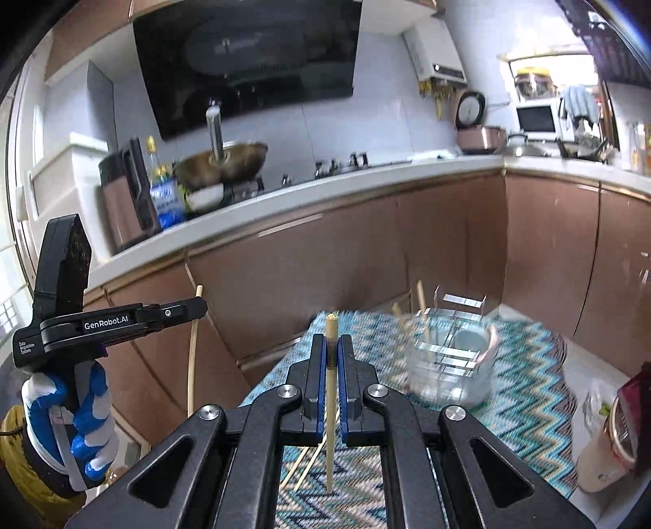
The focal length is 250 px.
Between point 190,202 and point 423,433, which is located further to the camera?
point 190,202

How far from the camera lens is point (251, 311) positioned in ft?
1.990

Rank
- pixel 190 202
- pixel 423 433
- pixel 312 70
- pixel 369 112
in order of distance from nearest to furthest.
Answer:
1. pixel 423 433
2. pixel 190 202
3. pixel 312 70
4. pixel 369 112

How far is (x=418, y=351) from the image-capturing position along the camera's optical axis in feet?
1.064

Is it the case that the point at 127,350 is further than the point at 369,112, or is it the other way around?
the point at 369,112

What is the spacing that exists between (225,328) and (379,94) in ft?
4.299

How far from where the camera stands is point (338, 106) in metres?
1.018

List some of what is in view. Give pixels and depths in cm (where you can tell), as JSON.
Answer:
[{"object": "white counter", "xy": [285, 195], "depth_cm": 54.2}, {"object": "clear utensil holder", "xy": [448, 366]}, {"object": "cloth", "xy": [529, 387], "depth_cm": 29.4}, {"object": "pink drink cup", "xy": [602, 456]}, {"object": "wok", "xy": [224, 163], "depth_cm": 60.0}]

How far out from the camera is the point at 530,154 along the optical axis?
0.694 meters

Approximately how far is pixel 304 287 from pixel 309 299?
37 mm

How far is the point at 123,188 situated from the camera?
430 mm

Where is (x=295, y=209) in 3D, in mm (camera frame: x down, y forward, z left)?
(-157, 565, 83)

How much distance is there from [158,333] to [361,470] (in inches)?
22.21

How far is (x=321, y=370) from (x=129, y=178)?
0.667 metres

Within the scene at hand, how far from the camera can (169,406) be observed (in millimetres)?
591

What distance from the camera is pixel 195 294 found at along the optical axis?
53.4cm

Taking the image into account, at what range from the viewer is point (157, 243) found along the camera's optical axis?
0.461m

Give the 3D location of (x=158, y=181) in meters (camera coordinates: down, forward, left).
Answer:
(-0.335, 0.677, 0.606)
